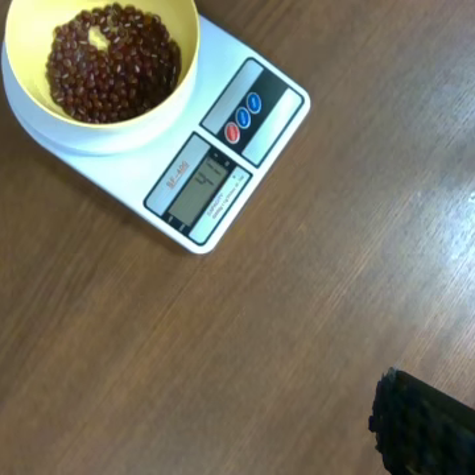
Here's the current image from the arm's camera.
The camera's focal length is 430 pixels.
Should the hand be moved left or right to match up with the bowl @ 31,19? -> left
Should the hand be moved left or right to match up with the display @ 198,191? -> right
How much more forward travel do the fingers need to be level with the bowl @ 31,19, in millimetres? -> 241
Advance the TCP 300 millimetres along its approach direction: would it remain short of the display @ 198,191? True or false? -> False
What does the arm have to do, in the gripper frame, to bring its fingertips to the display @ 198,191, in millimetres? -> 12 right, 37 down, 231 forward
